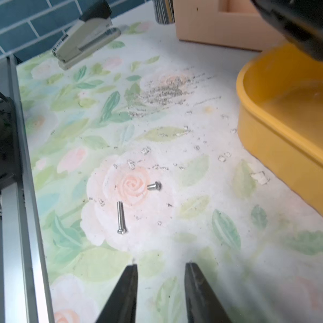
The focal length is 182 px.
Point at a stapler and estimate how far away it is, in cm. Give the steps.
Location: (88, 36)
Edges: (53, 54), (110, 17)
Apparent size = √((110 - 53)² + (54 - 17)²) = 68 px
True size ≈ 14.4 cm
Distance from the camera = focal length · true size / apparent size = 182 · 14.4 / 68 = 38.5 cm
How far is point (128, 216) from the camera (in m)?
0.192
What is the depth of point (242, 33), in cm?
27.9
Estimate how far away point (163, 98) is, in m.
0.276
